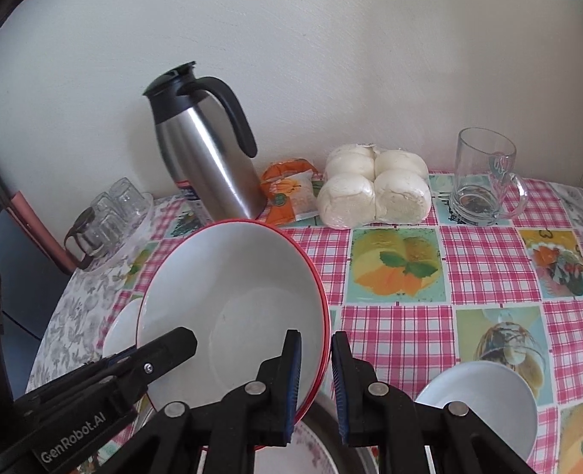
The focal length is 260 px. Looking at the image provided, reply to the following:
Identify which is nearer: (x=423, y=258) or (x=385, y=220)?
(x=423, y=258)

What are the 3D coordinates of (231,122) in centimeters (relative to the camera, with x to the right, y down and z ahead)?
(-7.5, -14.3, 30.2)

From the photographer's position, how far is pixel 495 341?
0.190 metres

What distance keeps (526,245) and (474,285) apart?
116 millimetres

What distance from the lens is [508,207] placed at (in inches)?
11.70

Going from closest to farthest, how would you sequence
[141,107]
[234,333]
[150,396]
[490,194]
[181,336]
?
[150,396] < [181,336] < [234,333] < [490,194] < [141,107]

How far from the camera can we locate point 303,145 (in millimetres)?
468

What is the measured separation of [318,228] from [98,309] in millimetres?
459

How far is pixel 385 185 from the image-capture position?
0.297 meters

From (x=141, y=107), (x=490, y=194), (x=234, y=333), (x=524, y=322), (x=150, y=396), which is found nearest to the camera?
(x=150, y=396)

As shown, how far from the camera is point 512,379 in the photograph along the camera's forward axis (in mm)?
125

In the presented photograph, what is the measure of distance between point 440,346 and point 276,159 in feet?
1.385

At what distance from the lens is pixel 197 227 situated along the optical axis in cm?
47.7

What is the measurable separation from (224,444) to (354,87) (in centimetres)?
45.0

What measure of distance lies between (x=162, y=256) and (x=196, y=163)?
0.201 metres

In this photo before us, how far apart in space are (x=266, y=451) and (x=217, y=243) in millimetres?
179

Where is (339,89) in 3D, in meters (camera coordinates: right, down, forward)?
(0.072, -0.243, 0.377)

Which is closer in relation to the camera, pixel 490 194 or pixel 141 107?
pixel 490 194

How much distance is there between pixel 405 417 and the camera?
0.057 m

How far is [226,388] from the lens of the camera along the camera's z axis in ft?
0.459

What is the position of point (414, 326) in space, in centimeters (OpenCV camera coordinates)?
(12.5, 8.9, 23.5)

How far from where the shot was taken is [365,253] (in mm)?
317

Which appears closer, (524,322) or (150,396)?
(150,396)
